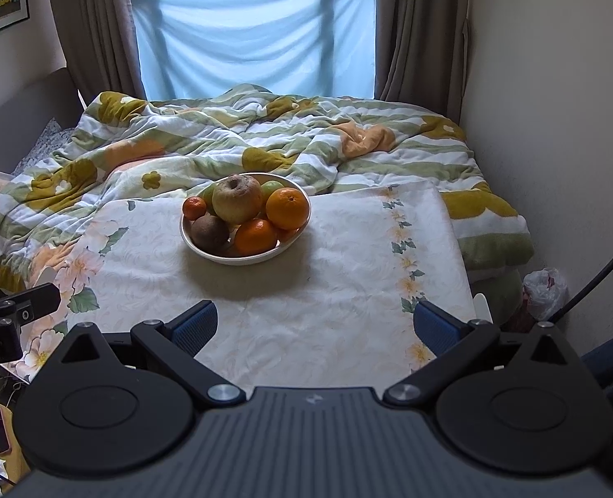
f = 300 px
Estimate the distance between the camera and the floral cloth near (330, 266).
408 mm
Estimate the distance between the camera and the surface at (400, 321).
347 mm
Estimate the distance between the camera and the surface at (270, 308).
366 mm
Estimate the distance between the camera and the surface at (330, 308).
365 mm
